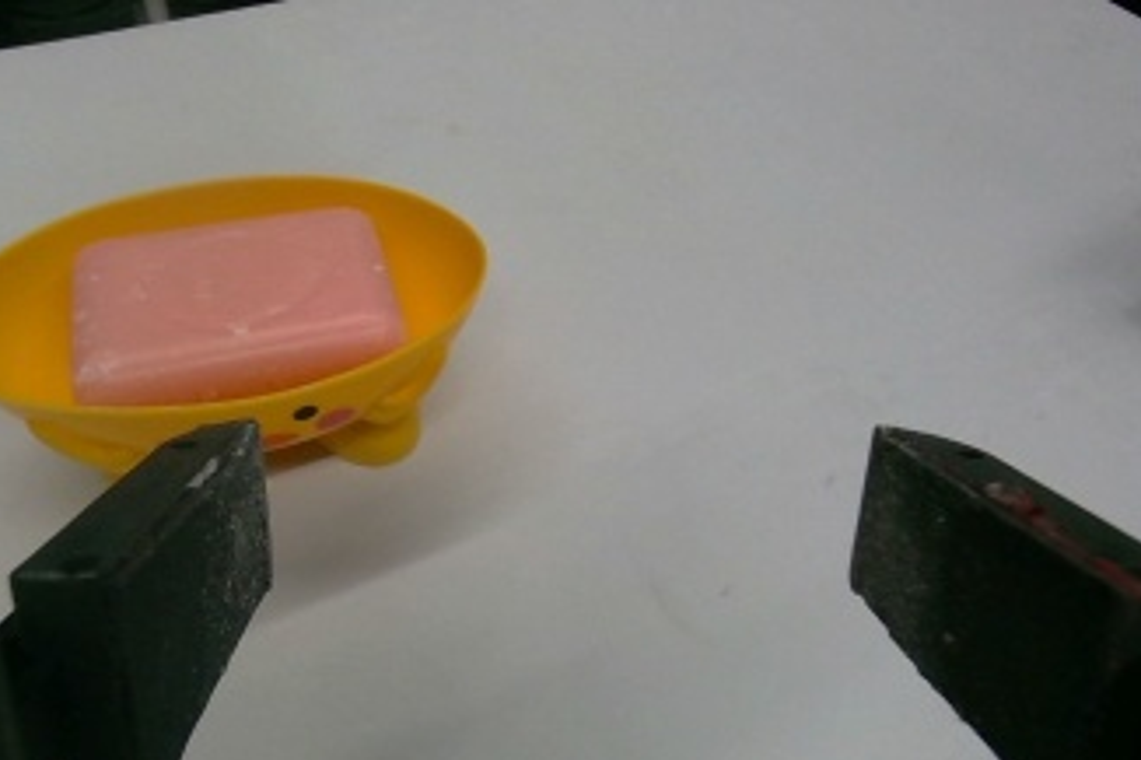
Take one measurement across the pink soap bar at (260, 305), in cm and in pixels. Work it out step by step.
Actual span ~ 7.2 cm
Endpoints: (73, 332), (388, 287)
Span in pixels = sqrt((388 - 73)**2 + (332 - 287)**2) = 318 px
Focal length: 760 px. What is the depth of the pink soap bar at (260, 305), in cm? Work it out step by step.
Distance from the camera = focal length * actual span / span in pixels = 760 * 7.2 / 318 = 17.2 cm
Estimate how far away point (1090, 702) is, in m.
0.064
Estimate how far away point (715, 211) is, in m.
0.301
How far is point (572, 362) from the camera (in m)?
0.249
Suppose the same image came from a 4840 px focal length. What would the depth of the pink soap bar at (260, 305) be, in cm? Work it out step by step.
Distance from the camera = focal length * actual span / span in pixels = 4840 * 7.2 / 318 = 109.6 cm
